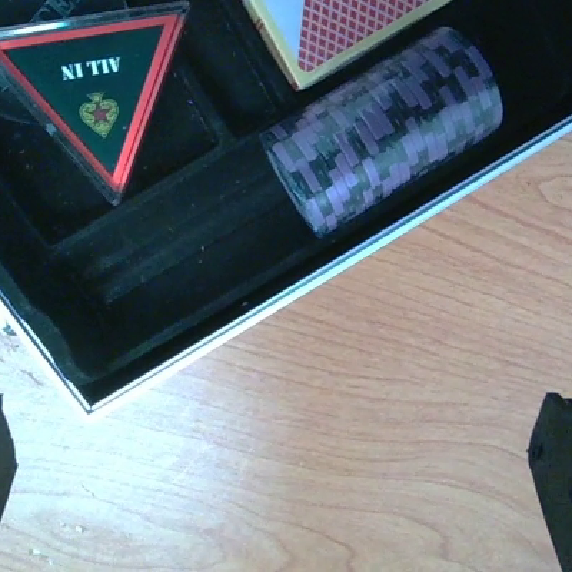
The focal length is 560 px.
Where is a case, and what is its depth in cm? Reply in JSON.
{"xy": [125, 292], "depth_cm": 21.0}
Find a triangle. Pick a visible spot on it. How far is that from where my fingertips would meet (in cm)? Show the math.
Where the fingertips would meet: at (272, 426), depth ≈ 9.5 cm
Triangle: at (89, 72), depth ≈ 18.2 cm
Forward = object depth − fingertip depth = 18.2 − 9.5 = 8.7 cm
Right of the fingertips ≈ -5.9 cm
Down from the fingertips ≈ -8.5 cm
Total distance = √(forward² + right² + down²) = √(8.7² + (-5.9)² + (-8.5)²) = 13.5 cm
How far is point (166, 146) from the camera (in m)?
0.198
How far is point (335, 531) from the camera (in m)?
0.242
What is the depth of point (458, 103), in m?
0.171
